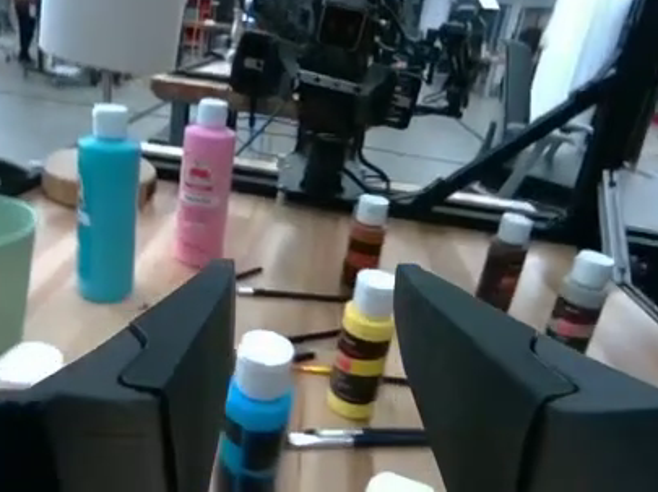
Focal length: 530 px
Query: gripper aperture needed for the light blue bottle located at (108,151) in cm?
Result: around 4.5 cm
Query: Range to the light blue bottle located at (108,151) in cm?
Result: around 41.3 cm
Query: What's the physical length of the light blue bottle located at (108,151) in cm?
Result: around 16.6 cm
